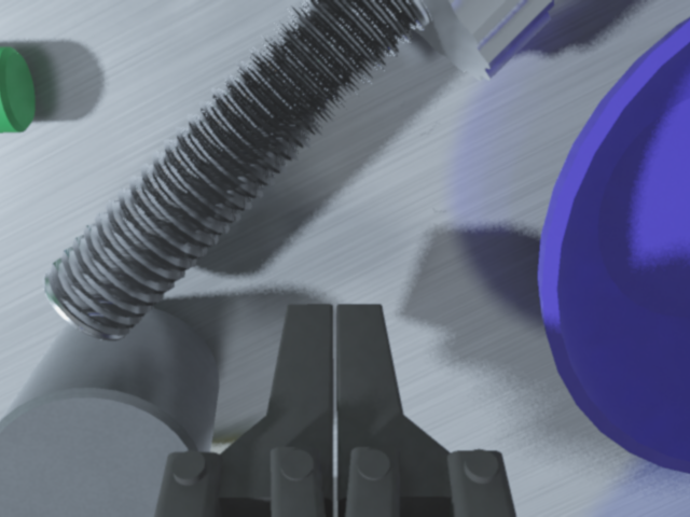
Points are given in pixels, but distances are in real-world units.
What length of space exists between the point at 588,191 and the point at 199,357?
0.096m

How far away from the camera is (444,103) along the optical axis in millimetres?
144

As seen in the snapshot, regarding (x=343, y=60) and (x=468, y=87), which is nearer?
(x=343, y=60)

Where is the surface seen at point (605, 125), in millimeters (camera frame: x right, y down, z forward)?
(46, -23, 114)

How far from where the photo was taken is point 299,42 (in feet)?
0.352

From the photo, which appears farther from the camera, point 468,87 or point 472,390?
point 472,390

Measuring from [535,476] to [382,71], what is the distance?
0.392 ft

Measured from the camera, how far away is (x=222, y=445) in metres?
0.168

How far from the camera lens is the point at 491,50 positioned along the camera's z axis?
0.102 m

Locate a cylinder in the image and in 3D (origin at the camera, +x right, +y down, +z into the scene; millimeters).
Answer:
[101, 423], at (-44, 30, 118)

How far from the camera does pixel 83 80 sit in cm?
13.4

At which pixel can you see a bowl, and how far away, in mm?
[685, 249], 158 mm

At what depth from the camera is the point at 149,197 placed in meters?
0.115

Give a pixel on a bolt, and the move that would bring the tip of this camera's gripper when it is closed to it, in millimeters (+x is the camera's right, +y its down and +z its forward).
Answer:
[258,143], offset (-13, -37, -14)

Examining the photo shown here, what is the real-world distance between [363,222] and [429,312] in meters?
0.029

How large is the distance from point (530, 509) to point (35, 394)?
138mm

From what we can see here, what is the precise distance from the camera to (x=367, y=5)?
10.6cm

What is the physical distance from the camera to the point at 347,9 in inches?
4.19

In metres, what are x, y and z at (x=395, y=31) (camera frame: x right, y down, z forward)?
(0.009, -0.039, 0.110)

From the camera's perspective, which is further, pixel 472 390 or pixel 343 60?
pixel 472 390
